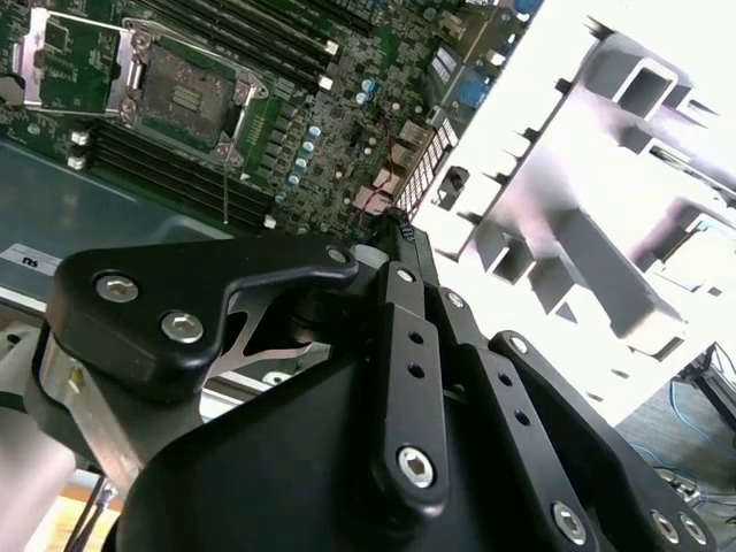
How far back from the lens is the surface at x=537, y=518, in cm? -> 6.5
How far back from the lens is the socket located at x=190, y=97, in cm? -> 32.1
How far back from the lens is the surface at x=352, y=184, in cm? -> 35.3
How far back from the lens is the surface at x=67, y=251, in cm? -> 28.2
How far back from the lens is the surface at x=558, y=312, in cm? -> 39.4
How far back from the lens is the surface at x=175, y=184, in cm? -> 35.6
